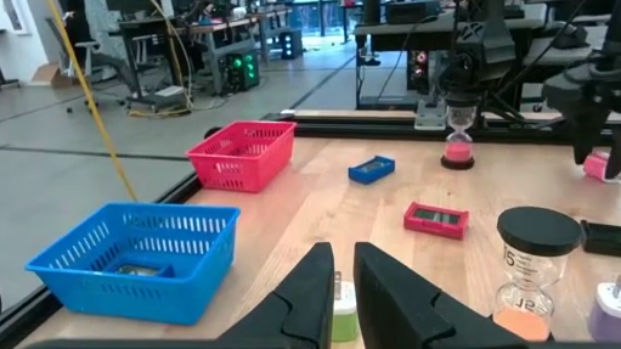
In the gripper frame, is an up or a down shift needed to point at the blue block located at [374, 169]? Go down.
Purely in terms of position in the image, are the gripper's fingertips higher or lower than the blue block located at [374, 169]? In the image, the gripper's fingertips appear lower than the blue block located at [374, 169].
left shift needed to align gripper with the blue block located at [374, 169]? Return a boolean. false
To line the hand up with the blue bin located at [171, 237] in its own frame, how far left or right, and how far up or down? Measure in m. The gripper should go 0.146 meters to the left and 0.132 meters down.
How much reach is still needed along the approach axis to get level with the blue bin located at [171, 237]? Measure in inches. Around 10.5 inches to go.
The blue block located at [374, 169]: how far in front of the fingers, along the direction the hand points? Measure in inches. About 16.5 inches along the axis.
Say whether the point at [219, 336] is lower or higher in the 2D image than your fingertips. In the 2D image, the point at [219, 336] appears lower than the fingertips.
